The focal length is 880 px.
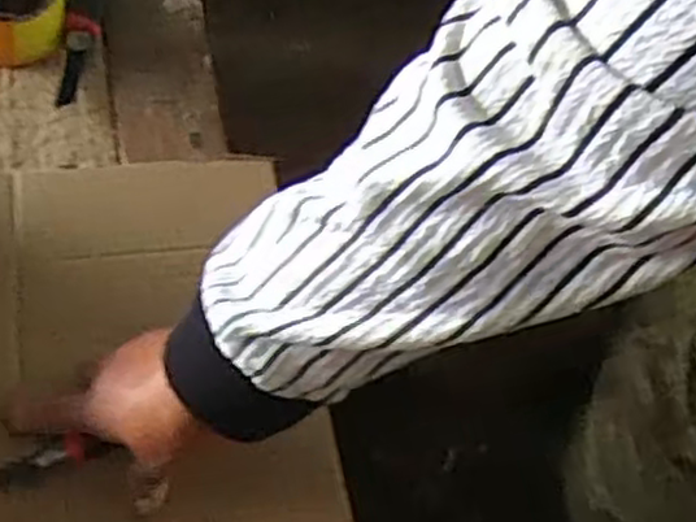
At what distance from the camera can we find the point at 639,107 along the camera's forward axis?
0.952 ft

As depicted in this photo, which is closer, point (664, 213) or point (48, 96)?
point (664, 213)

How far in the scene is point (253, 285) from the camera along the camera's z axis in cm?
42.2

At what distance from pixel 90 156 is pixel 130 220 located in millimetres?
69

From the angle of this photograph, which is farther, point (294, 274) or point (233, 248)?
point (233, 248)

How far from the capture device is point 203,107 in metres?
0.712

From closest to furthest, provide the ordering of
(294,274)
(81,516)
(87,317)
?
(294,274) < (81,516) < (87,317)

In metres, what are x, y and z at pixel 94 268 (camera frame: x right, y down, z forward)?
(-0.179, 0.005, 0.602)

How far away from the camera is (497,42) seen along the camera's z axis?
331mm

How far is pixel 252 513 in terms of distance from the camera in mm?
528

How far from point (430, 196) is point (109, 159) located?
0.377m

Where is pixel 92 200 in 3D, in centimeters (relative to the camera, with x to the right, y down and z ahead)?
(-18.9, -4.5, 63.1)

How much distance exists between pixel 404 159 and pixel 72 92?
0.417 metres

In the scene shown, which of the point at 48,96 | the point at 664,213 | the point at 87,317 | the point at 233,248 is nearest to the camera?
the point at 664,213

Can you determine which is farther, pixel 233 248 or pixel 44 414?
pixel 44 414

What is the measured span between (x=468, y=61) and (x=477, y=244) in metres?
0.069

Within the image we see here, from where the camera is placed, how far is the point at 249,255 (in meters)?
0.433

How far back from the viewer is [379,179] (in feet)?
1.172

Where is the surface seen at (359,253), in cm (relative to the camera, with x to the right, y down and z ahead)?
(0.3, -0.3, 37.9)

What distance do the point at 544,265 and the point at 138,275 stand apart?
332mm

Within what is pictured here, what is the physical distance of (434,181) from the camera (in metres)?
0.345

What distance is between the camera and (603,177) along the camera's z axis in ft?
1.058

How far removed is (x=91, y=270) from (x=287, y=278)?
246mm
